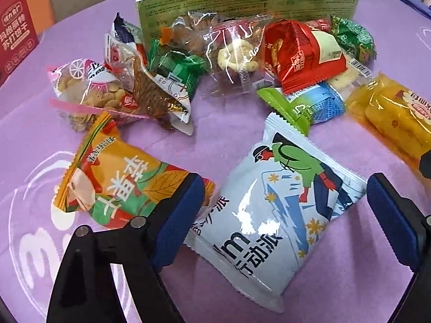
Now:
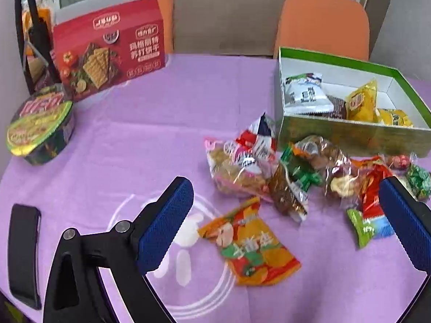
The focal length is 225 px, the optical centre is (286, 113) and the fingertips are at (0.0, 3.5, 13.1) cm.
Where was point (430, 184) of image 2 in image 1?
[370, 38]
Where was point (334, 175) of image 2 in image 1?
[217, 45]
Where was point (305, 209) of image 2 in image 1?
[182, 104]
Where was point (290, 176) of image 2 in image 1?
[154, 69]
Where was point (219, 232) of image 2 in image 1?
[71, 189]
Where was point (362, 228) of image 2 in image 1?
[291, 110]
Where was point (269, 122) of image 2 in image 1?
[129, 27]
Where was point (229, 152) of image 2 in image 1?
[79, 74]
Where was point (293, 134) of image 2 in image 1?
[159, 25]
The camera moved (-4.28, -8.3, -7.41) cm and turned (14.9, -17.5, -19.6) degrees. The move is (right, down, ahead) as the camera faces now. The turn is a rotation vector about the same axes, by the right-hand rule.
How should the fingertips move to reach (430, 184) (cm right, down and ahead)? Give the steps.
In image 1: (370, 38)
Lens distortion: too large to triangulate
Estimated depth ≈ 25.8 cm
Right of the camera ≈ 20.4 cm
Down from the camera ≈ 10.0 cm
From the fingertips = (right, down, depth) - fingertips = (20.4, 10.0, 25.8) - (0.0, 3.5, 13.1) = (20.4, 6.5, 12.7) cm
Would closing now pinch that exact spot? no
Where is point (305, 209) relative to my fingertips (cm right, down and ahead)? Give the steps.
In image 1: (182, 104)
Lens distortion: too large to triangulate
Estimated depth ≈ 21.6 cm
Right of the camera ≈ 2.0 cm
Down from the camera ≈ 9.8 cm
From the fingertips = (right, down, depth) - fingertips = (2.0, 9.8, 21.6) - (0.0, 3.5, 13.1) = (2.0, 6.3, 8.5) cm
Would closing now pinch that exact spot? no
